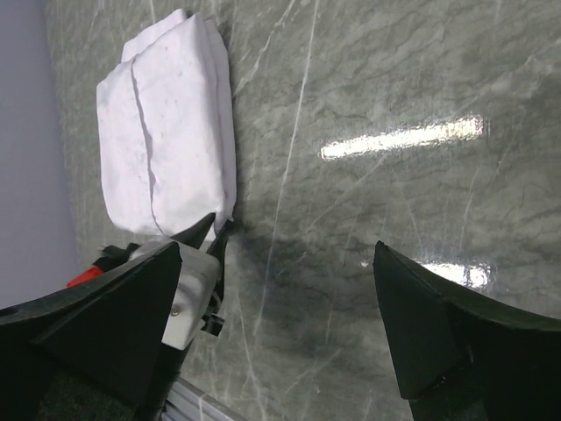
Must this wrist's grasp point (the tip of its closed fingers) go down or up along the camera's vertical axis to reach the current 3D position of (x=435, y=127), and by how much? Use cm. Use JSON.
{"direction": "up", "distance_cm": 6.6}

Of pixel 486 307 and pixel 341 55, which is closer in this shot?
pixel 486 307

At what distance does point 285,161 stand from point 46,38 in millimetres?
760

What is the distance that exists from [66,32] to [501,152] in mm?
768

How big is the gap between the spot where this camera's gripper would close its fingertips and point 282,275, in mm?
165

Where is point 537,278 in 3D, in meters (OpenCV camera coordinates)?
(0.130, 0.036, 0.177)

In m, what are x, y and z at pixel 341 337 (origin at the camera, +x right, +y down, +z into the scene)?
(0.042, 0.101, 0.270)

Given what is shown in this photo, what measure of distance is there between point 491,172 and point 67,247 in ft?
2.75

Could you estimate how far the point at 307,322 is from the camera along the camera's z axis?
294 mm

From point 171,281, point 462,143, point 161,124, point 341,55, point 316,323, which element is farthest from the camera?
point 161,124

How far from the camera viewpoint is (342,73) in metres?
0.24

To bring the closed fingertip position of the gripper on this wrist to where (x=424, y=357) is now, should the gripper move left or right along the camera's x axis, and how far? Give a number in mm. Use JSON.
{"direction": "right", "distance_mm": 42}

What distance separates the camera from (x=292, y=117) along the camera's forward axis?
0.28 meters

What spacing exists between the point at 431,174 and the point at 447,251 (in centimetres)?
4.7

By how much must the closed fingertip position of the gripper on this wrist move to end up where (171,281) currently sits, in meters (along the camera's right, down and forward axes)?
(-0.041, 0.011, -0.011)

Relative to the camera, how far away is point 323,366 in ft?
0.94

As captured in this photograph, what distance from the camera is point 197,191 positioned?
339mm

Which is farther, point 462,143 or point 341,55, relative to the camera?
point 341,55

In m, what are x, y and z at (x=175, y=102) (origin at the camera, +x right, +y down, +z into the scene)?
(-0.112, -0.106, 0.343)

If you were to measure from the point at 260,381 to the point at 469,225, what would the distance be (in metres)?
0.26

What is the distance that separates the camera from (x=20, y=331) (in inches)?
2.45

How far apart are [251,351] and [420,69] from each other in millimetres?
299

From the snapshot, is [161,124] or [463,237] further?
[161,124]

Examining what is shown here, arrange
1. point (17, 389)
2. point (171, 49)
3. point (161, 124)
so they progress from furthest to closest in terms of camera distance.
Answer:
point (161, 124) → point (171, 49) → point (17, 389)

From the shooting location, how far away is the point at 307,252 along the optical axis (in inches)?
11.20

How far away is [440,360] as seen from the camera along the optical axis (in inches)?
3.28

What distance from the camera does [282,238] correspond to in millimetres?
303
